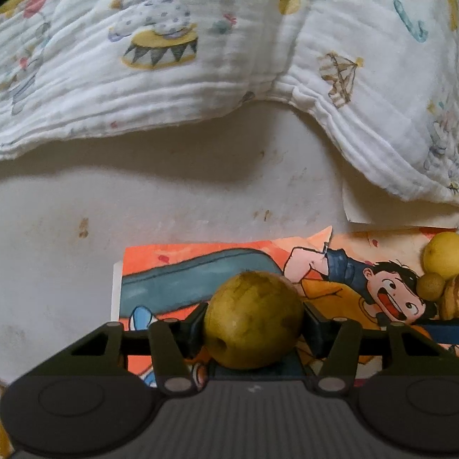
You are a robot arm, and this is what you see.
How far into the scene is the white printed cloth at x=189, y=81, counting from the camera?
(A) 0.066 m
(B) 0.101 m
(B) 0.101 m
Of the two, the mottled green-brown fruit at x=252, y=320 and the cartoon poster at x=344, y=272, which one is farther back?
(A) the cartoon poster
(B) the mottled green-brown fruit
(A) the cartoon poster
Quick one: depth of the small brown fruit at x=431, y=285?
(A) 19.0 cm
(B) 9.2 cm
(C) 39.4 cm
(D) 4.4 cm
(A) 19.0 cm
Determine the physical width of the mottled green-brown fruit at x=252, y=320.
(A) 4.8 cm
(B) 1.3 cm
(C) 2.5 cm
(A) 4.8 cm
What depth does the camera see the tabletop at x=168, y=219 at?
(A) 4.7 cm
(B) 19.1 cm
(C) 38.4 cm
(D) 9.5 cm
(B) 19.1 cm
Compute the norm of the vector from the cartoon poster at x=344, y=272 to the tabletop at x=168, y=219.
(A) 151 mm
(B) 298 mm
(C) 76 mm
(A) 151 mm
